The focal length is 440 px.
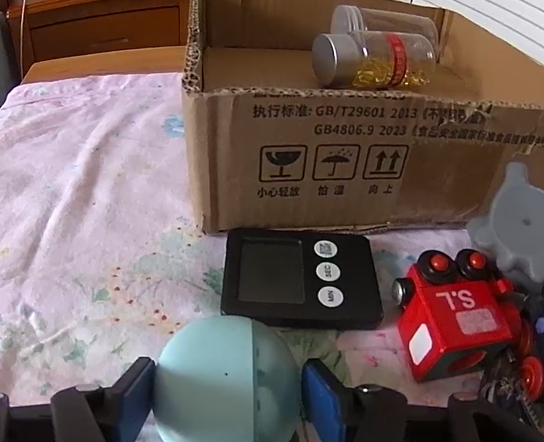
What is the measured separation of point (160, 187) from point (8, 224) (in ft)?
0.29

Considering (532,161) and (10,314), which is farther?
(532,161)

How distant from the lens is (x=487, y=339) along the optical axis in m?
0.15

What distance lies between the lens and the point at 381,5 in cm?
37.5

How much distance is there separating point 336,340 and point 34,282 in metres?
0.14

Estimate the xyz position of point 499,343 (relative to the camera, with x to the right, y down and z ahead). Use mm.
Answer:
(91, 46, 153)

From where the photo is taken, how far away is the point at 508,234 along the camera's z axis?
15.8cm

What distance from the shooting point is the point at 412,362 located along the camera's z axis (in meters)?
0.17

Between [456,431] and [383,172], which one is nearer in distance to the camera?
[456,431]

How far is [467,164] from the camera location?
205 mm

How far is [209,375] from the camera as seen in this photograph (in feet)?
0.41

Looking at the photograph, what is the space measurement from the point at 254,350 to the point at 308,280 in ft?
0.20

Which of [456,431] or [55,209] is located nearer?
[456,431]

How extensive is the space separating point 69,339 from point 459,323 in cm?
15.7

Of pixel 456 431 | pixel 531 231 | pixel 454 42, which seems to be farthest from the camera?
pixel 454 42

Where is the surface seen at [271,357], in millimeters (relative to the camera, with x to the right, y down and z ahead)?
(0, 43, 133)

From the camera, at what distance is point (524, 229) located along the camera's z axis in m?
0.15

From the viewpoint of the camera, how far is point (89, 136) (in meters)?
0.28

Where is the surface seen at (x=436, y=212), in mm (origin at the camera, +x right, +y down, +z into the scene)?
(89, -6, 225)

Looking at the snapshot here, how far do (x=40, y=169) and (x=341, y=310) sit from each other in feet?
0.66

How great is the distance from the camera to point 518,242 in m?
0.15

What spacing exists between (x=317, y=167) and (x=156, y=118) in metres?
0.16

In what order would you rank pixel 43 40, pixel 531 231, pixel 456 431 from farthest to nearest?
pixel 43 40 → pixel 531 231 → pixel 456 431
